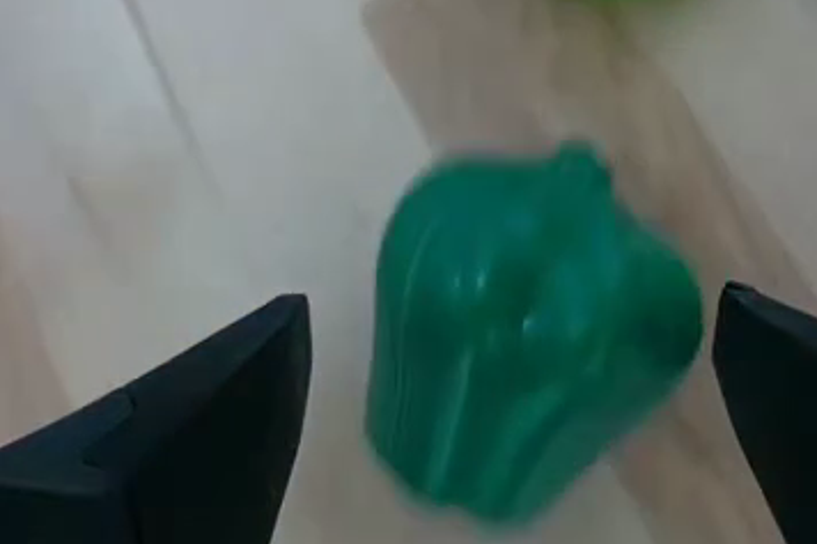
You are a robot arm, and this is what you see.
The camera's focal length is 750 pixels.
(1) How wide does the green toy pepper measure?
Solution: Around 5 cm, I'd say.
